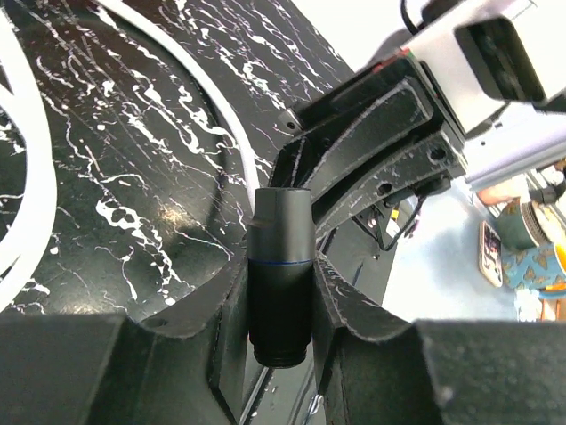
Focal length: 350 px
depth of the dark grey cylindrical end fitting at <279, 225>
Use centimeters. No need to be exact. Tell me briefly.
Approximately 12 cm.

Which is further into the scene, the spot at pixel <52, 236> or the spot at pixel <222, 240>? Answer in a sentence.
The spot at pixel <222, 240>, it's more distant.

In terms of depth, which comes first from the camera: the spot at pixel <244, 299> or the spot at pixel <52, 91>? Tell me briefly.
Looks like the spot at pixel <244, 299>.

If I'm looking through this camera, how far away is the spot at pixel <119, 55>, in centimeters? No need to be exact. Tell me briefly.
Somewhere near 40 cm.

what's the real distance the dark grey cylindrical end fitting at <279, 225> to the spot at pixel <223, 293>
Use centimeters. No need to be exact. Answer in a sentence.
They're about 3 cm apart.

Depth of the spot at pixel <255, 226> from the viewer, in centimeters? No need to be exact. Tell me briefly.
12 cm from the camera.

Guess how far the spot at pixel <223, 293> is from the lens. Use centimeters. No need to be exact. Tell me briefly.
About 10 cm from the camera.

